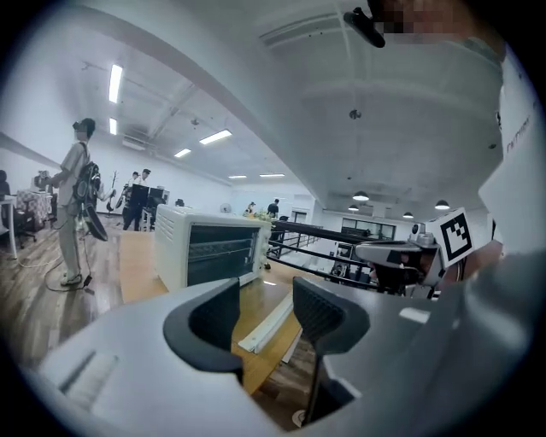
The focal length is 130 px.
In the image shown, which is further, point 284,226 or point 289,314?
point 284,226

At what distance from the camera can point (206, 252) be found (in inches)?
14.30

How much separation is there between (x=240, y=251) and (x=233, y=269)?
0.253 ft

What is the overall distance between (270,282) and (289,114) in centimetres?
238.0

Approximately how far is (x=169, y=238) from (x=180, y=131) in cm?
500.9

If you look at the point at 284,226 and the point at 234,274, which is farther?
the point at 284,226

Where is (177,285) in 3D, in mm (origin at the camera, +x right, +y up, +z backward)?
(-250, -178, -270)

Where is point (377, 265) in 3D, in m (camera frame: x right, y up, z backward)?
(0.182, -0.083, -0.184)

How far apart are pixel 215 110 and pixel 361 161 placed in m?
4.30

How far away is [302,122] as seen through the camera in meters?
2.17

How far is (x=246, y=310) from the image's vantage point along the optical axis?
354 mm

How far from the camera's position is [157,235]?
1.156 feet

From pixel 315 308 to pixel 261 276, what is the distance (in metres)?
0.58

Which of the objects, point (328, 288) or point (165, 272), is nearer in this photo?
point (328, 288)

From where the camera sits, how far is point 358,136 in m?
2.39

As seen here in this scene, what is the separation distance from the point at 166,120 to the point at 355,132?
5210 millimetres

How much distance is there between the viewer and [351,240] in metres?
0.97

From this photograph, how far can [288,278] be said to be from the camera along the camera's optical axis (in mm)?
637

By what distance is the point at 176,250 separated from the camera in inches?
10.67

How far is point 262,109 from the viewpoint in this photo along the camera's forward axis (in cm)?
131.3

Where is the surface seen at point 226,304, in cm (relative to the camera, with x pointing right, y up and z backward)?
(-3.5, -6.5, -8.4)

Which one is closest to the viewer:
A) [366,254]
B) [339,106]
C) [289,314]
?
[366,254]

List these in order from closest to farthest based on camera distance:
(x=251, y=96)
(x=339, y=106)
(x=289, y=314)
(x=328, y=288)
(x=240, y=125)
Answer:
1. (x=328, y=288)
2. (x=289, y=314)
3. (x=251, y=96)
4. (x=339, y=106)
5. (x=240, y=125)
